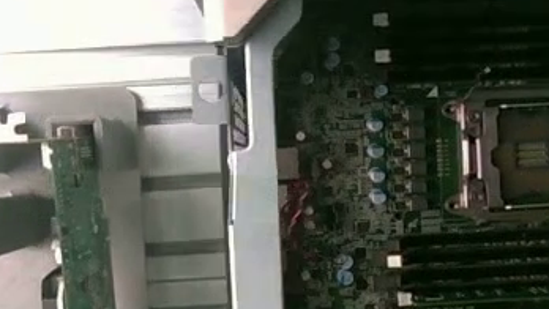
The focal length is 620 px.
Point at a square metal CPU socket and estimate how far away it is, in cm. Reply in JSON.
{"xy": [532, 142], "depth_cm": 35.9}
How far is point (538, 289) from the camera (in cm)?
35.3
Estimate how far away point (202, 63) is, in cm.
22.2
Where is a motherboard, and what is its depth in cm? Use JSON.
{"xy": [521, 178], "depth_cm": 35.9}
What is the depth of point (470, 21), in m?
0.356
